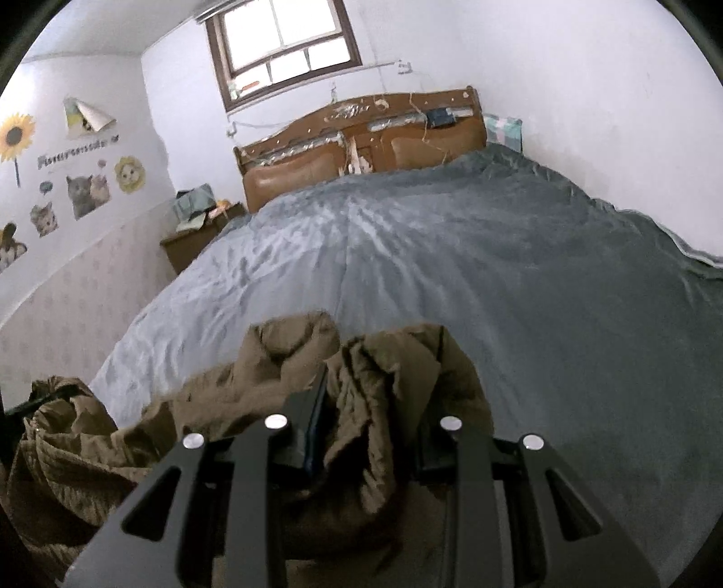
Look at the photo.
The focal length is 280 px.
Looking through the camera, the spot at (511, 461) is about 6.0 centimetres away.
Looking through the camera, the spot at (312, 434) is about 7.3 centimetres away.
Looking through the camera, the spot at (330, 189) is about 156.2 centimetres away.
